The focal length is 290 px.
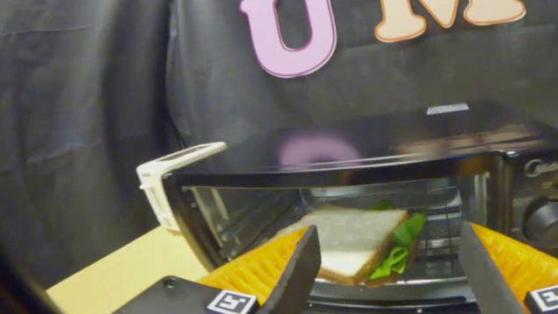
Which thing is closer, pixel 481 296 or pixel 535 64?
pixel 481 296

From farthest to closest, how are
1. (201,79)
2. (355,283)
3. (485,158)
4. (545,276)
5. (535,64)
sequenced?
(201,79), (535,64), (355,283), (485,158), (545,276)

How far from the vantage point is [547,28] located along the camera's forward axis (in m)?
0.343

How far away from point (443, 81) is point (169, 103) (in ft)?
2.941

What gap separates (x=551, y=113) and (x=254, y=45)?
2.669 feet

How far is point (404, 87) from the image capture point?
58.0 centimetres

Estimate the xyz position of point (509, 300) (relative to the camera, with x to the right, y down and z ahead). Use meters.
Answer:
(0.063, 0.058, 0.058)

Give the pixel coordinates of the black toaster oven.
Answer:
(386,185)

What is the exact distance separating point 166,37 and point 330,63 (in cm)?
66.6

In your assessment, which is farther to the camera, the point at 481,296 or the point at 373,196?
the point at 373,196

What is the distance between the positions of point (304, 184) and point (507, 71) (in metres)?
0.569

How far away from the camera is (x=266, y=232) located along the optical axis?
1.133ft

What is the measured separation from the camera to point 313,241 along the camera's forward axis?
0.472 feet

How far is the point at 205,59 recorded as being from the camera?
0.884m

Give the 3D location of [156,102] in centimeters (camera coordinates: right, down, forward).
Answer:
(-45.4, -18.8, 93.8)

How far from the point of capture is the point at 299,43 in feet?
2.273

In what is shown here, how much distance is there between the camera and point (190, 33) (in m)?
0.887

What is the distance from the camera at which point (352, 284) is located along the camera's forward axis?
194 mm
